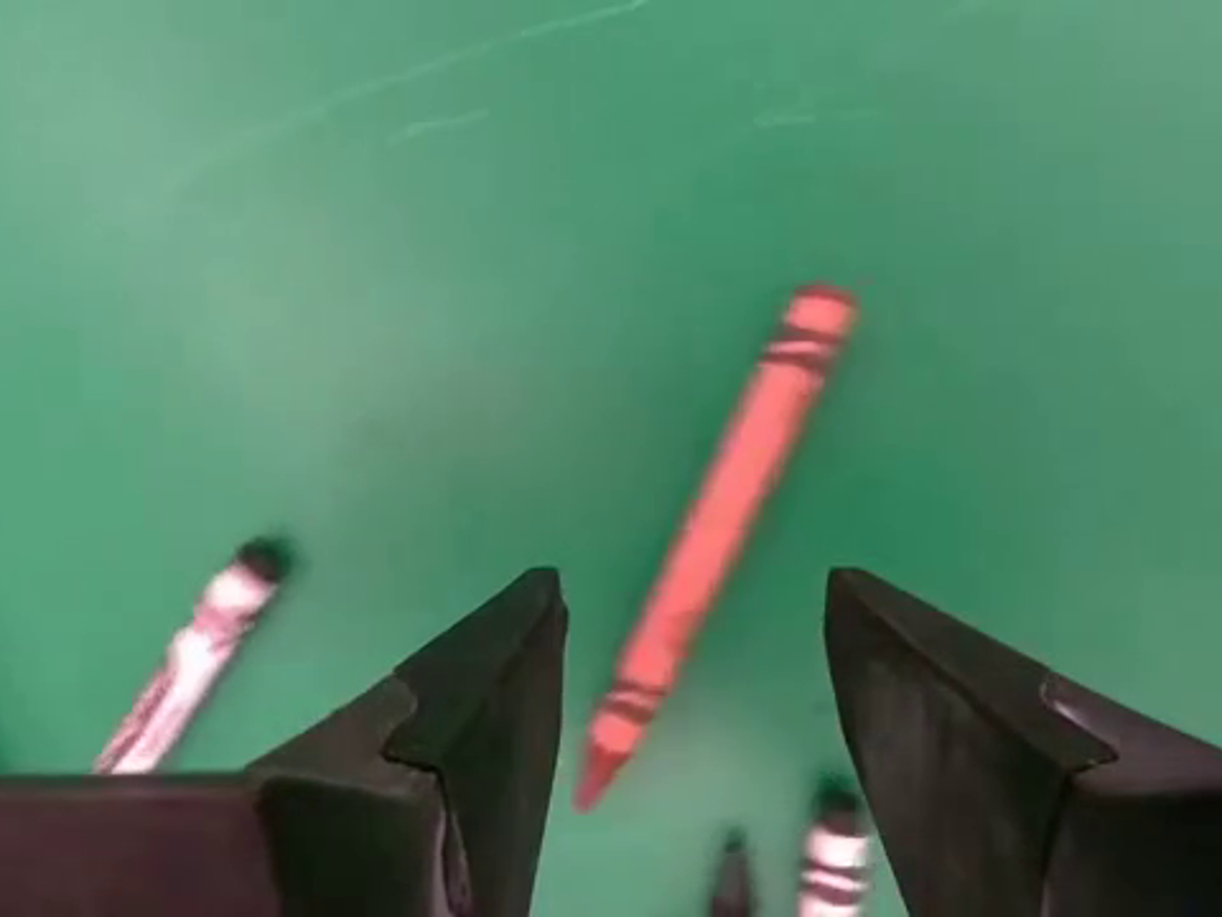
The green felt table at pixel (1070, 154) and the thin brownish-red crayon at pixel (716, 520) are 8.8 centimeters apart.
